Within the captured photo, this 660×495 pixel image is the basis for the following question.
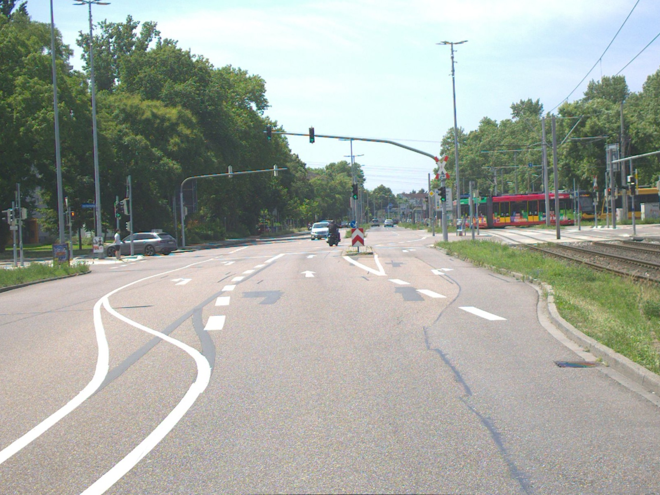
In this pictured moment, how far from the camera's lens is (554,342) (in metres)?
16.9

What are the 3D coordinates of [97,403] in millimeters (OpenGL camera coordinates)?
(-2014, -1343, -12304)

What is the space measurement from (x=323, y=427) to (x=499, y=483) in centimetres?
252

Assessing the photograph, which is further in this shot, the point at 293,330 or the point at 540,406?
the point at 293,330

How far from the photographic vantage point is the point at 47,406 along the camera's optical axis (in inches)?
479

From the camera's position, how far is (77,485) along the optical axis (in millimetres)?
8405

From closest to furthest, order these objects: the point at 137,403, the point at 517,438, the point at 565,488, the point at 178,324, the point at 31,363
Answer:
the point at 565,488 → the point at 517,438 → the point at 137,403 → the point at 31,363 → the point at 178,324

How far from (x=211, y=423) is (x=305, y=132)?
65683 mm

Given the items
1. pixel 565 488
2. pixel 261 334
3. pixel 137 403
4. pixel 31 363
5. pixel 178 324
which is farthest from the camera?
pixel 178 324

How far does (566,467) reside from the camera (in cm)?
882

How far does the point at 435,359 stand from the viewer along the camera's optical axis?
15.5 meters

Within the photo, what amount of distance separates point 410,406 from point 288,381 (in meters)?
2.15

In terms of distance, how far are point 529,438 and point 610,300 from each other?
13.0m

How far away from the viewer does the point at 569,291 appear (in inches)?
997

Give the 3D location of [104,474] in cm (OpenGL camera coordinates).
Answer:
(-138, -138, -869)

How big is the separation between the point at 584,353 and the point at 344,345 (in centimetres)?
323

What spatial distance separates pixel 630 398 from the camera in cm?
1193

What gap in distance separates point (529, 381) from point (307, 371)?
7.85 feet

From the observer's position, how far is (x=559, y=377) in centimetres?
1361

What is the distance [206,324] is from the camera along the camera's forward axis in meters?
21.3

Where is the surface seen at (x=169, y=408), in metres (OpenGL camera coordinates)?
(-1.33, -1.33, -11.75)

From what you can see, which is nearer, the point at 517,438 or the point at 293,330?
the point at 517,438

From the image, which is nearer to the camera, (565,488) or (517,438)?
(565,488)
